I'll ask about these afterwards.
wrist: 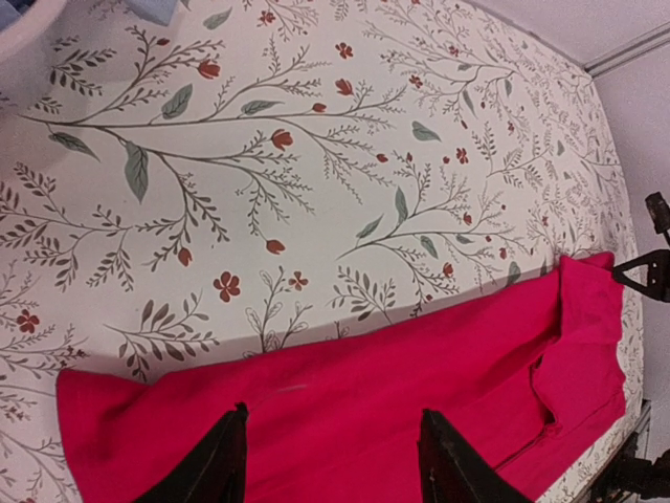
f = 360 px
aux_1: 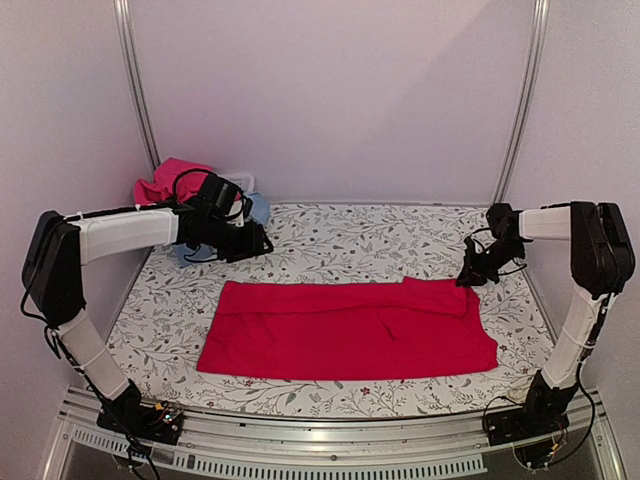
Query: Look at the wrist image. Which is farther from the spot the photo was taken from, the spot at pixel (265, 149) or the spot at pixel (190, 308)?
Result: the spot at pixel (265, 149)
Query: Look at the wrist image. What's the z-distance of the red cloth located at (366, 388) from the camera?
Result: approx. 21.3 cm
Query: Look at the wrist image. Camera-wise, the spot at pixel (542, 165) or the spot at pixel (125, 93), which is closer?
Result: the spot at pixel (125, 93)
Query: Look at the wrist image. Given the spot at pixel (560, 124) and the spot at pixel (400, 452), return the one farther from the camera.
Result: the spot at pixel (560, 124)
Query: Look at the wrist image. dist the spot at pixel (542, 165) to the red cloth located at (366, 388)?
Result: approx. 34.0 cm
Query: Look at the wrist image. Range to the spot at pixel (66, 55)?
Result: approx. 17.6 cm
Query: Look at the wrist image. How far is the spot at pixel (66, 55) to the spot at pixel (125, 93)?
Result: approx. 6.1 cm
